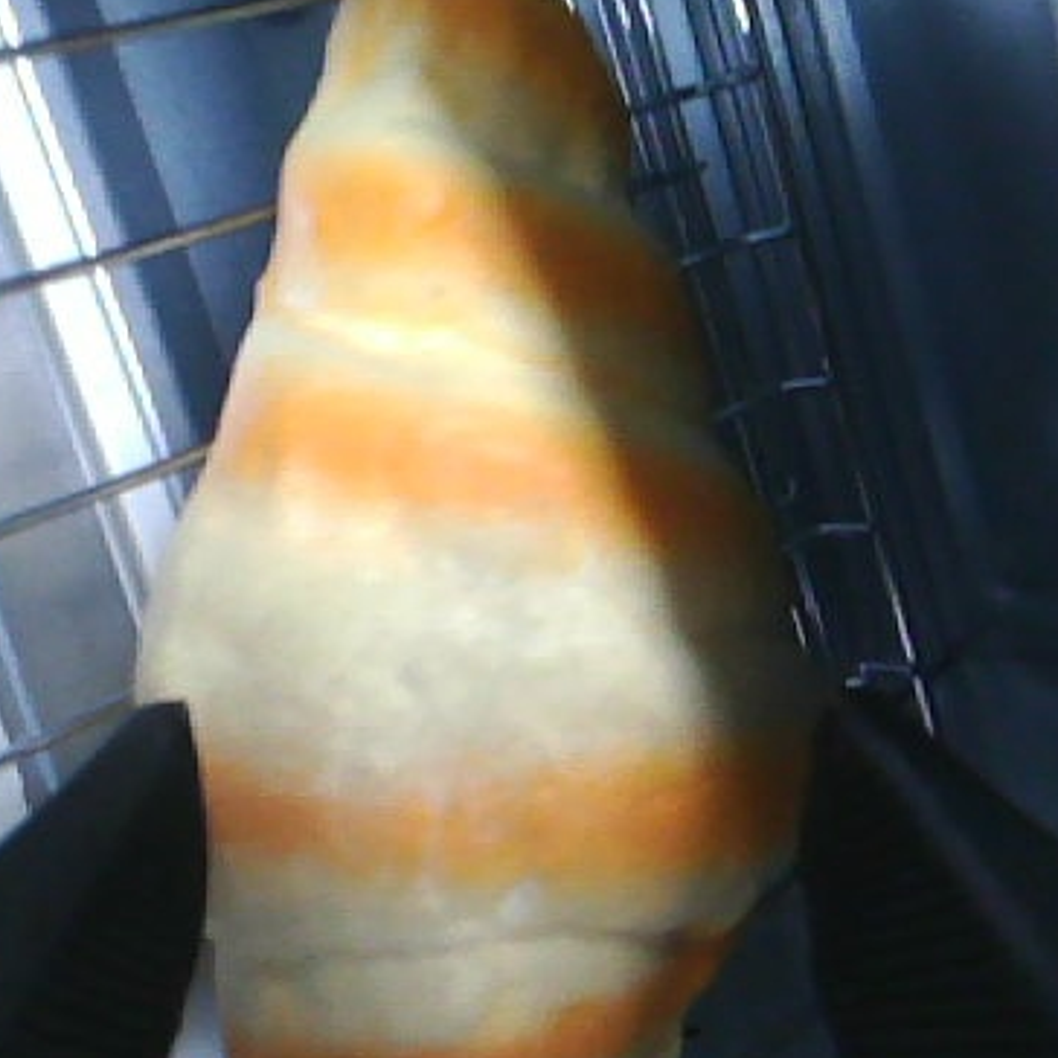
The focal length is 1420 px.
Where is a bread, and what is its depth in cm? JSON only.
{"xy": [472, 623], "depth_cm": 11.7}
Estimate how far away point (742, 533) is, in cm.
13.1
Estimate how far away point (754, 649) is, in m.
0.124
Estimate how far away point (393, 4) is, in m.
0.152
